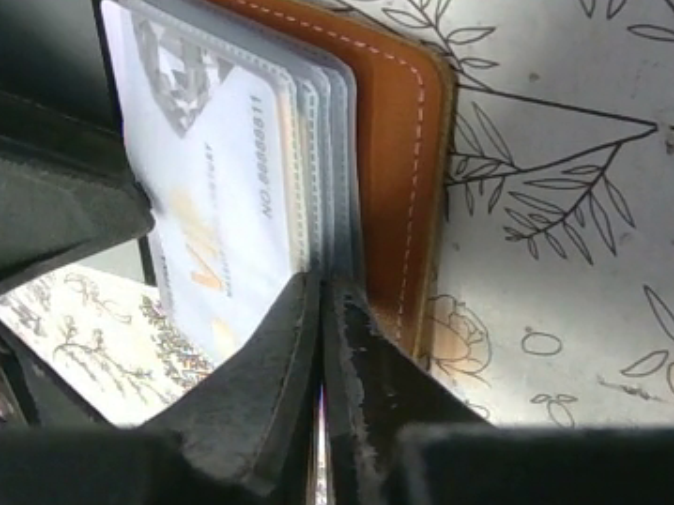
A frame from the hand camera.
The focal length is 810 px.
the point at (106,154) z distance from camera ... 17.8 cm
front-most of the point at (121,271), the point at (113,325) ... the point at (121,271)
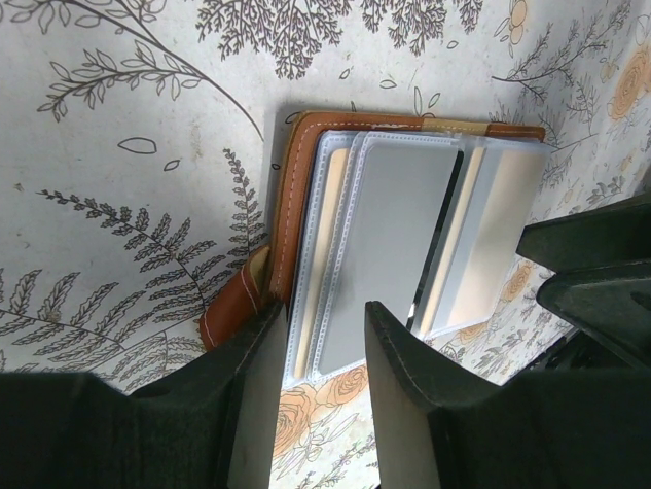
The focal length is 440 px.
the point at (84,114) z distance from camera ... 9.4 cm
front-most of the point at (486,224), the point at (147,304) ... the point at (147,304)
